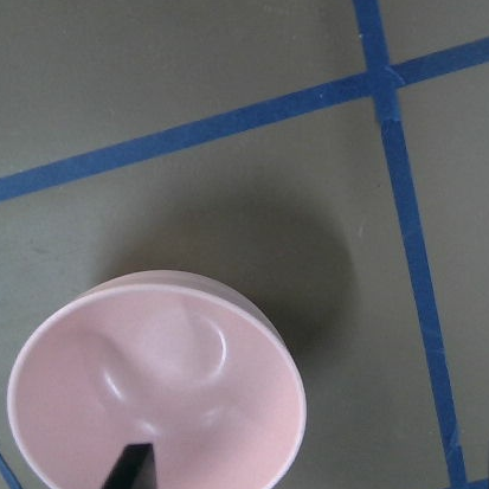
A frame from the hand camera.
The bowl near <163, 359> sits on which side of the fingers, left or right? Left.
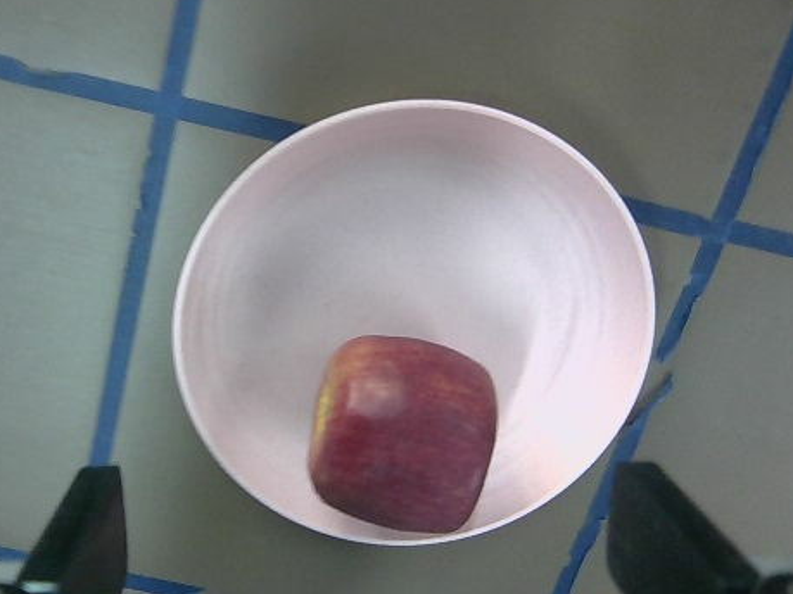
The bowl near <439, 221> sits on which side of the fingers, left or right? Right.
